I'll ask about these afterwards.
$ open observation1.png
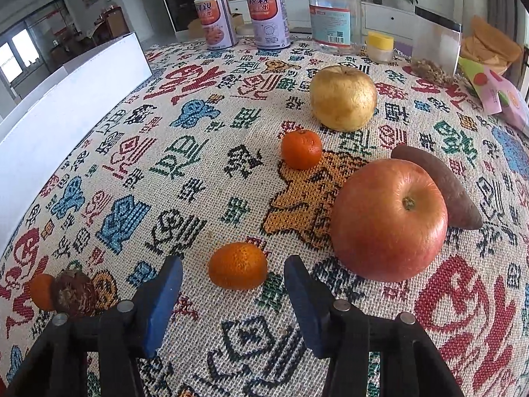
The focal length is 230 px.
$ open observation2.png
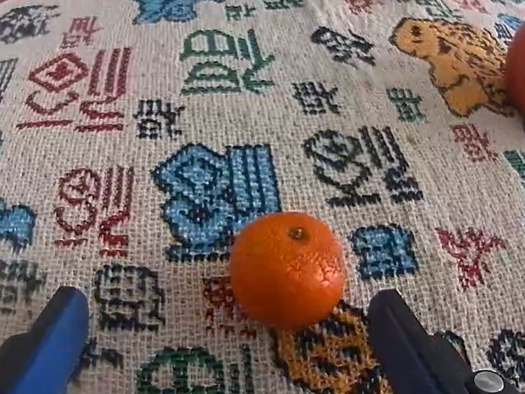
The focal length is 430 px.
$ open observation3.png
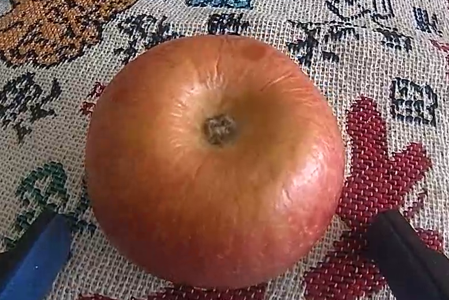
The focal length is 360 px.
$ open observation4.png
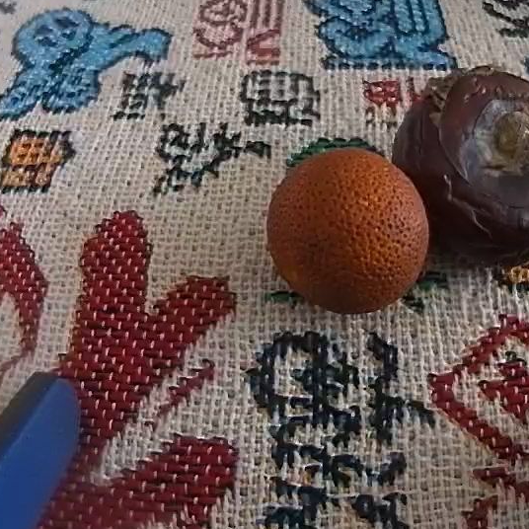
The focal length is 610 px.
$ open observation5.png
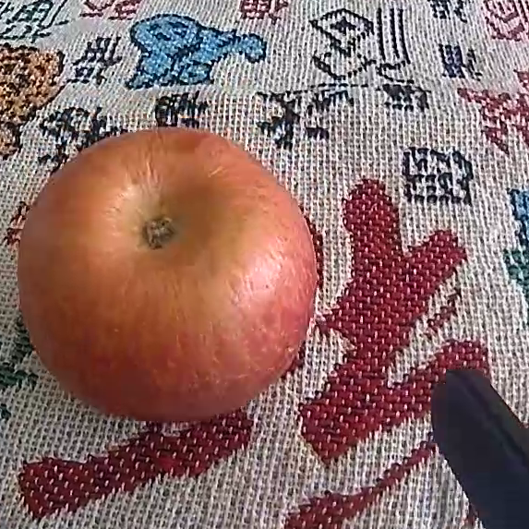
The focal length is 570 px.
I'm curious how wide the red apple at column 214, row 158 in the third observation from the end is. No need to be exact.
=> 6 centimeters or so.
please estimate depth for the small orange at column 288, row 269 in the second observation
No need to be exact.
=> 10 centimeters or so.
